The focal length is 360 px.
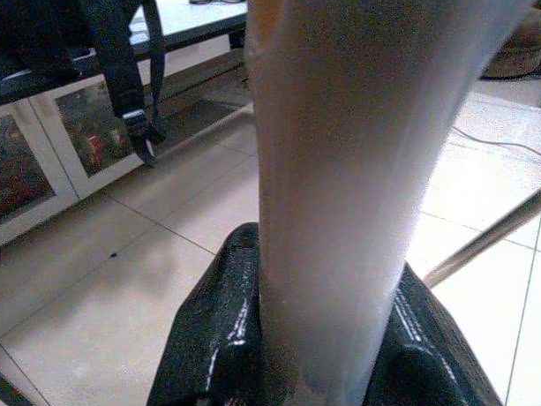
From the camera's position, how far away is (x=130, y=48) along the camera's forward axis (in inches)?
15.82

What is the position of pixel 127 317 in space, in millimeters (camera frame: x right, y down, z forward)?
(-360, 288, 905)

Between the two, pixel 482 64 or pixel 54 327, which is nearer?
pixel 482 64

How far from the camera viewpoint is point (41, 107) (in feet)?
3.370

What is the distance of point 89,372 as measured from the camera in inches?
31.91

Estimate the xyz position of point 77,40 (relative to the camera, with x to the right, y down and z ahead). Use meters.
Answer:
(-0.217, -0.183, 0.402)

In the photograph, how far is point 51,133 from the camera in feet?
3.532

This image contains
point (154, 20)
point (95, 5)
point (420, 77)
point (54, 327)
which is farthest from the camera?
point (54, 327)

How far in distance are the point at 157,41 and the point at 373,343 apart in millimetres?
559

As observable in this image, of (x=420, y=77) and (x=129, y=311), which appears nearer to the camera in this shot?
(x=420, y=77)

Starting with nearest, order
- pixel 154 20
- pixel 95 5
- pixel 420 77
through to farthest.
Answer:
pixel 420 77 → pixel 95 5 → pixel 154 20

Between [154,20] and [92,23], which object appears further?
[154,20]

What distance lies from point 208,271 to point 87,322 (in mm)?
990

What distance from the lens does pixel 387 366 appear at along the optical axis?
58 millimetres

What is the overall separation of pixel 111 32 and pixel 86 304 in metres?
0.781

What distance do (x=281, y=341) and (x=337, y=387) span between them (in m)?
0.012

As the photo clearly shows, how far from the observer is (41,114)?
1036 millimetres

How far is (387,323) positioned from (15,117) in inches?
47.39

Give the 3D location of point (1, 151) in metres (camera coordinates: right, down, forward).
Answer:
(-0.754, -0.145, 1.006)

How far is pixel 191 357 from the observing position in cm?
5.6

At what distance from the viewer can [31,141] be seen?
1.041 meters

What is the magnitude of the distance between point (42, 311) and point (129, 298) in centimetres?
22.5

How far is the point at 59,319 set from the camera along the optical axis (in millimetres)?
913
